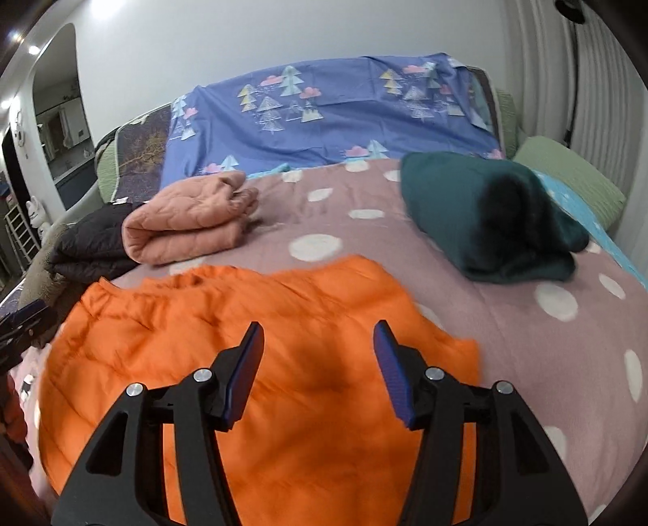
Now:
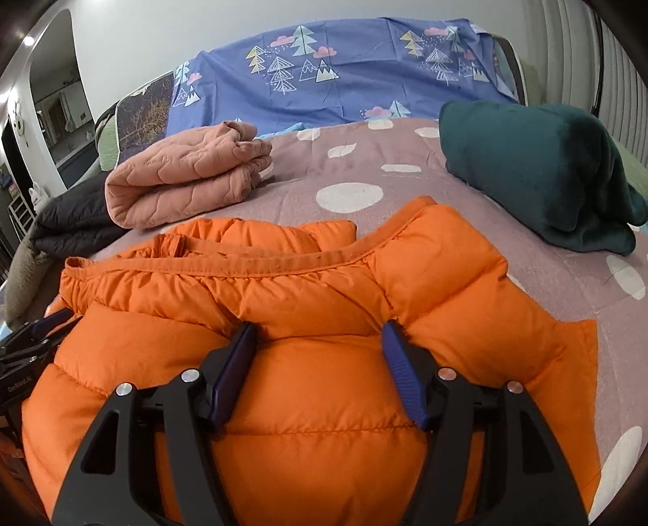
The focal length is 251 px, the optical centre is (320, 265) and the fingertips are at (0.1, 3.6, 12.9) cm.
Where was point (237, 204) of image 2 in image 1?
[231, 250]
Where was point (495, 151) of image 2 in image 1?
[433, 204]
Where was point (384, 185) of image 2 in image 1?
[342, 236]
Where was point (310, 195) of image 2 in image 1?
[284, 245]
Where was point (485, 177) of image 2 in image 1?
[426, 224]
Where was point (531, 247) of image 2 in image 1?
[450, 284]
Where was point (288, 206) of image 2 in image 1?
[268, 254]
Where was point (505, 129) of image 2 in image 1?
[441, 186]
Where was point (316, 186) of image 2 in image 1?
[291, 236]
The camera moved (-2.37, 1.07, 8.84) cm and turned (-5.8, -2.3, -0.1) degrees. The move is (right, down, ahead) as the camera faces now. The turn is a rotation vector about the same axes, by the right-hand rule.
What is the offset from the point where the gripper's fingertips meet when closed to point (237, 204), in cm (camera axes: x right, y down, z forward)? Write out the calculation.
Same point in image 1: (231, 250)
Lens distortion: too large to triangulate
Depth ≈ 27.7 cm
Right of the camera ≈ -9.6 cm
Down from the camera ≈ -7.1 cm
Offset = (right, down, depth) - fingertips = (-9.6, -7.1, 27.7) - (0.1, 3.6, 12.9) = (-9.7, -10.7, 14.8) cm
Would closing now pinch that exact spot? no
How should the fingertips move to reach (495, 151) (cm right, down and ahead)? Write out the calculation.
Same point in image 1: (433, 204)
Lens distortion: too large to triangulate
Depth ≈ 19.1 cm
Right of the camera ≈ 18.1 cm
Down from the camera ≈ -11.7 cm
Offset = (right, down, depth) - fingertips = (18.1, -11.7, 19.1) - (0.1, 3.6, 12.9) = (18.0, -15.3, 6.2) cm
Would closing now pinch that exact spot? no
